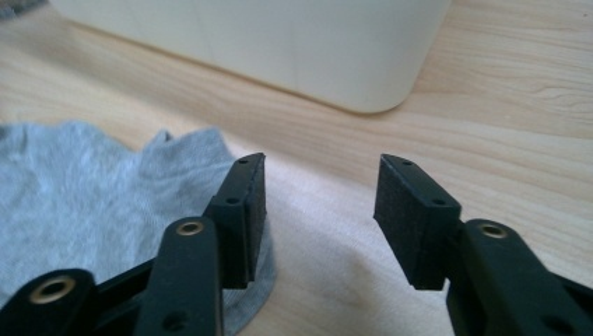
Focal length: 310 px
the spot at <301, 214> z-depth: 134 mm
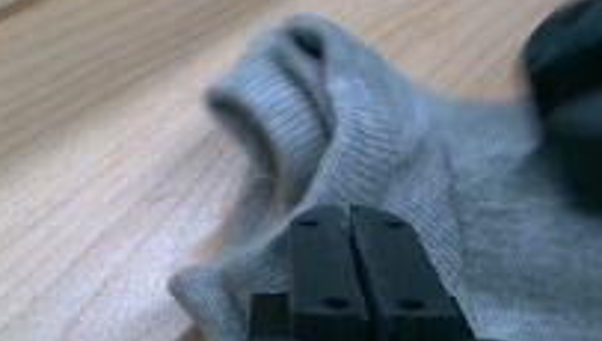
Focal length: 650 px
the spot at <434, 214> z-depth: 115 mm
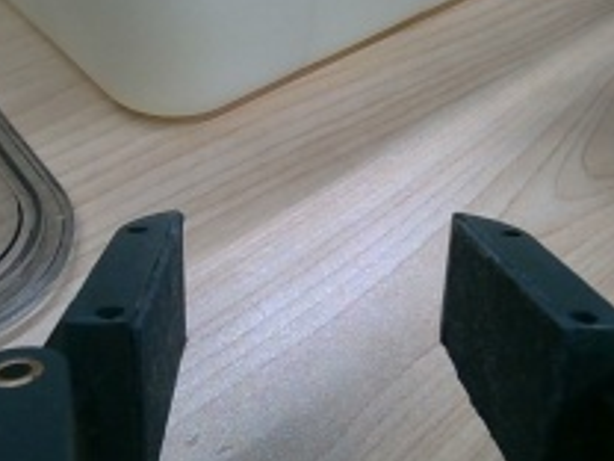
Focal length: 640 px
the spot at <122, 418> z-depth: 72 mm
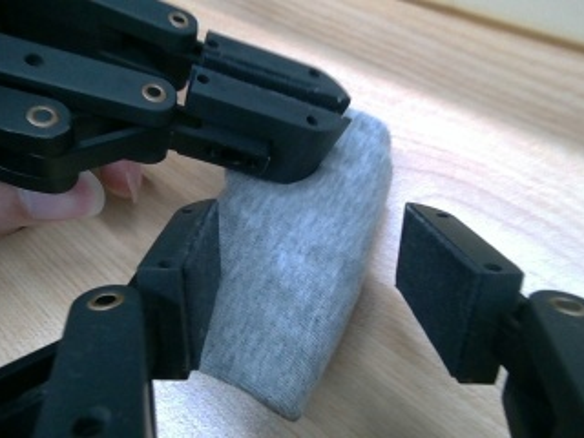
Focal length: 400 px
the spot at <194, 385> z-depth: 117 mm
